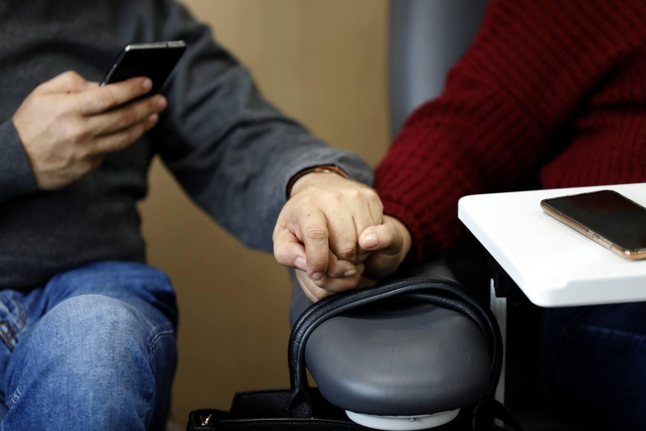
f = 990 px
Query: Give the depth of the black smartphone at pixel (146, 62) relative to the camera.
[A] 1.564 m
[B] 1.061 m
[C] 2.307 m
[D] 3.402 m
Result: B
